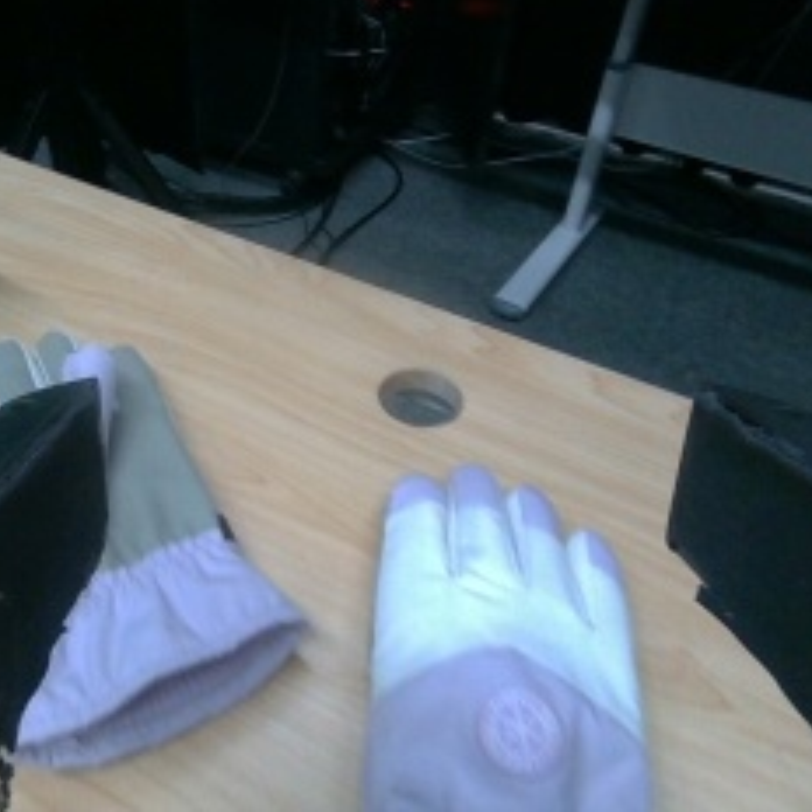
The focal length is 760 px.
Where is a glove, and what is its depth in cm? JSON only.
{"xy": [502, 733], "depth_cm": 26.0}
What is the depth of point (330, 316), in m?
0.502
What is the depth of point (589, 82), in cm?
190.1
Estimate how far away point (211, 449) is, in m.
0.414
